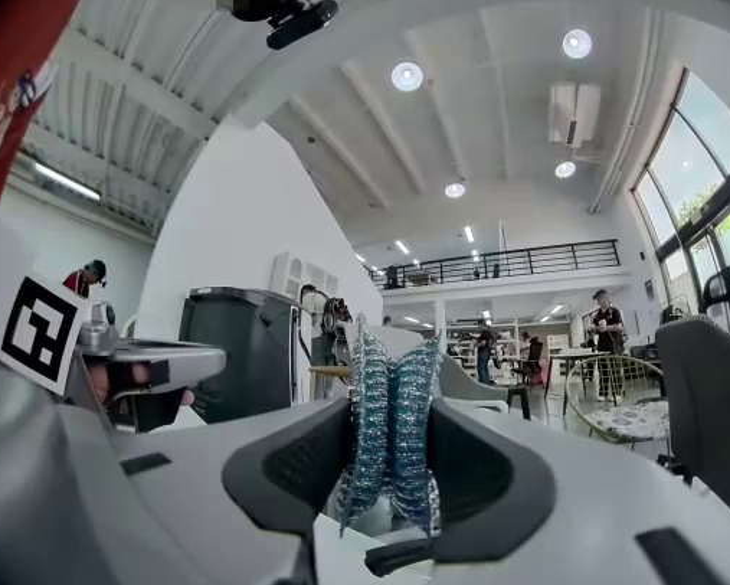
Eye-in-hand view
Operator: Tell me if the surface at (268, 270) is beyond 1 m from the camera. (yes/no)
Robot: Yes
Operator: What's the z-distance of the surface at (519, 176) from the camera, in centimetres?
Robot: Approximately 420 cm
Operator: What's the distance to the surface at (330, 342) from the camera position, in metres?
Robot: Approximately 1.91 m
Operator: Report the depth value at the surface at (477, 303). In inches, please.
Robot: Approximately 190 in
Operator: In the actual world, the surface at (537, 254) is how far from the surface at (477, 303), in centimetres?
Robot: Approximately 187 cm
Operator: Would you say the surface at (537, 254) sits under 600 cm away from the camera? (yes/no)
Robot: Yes
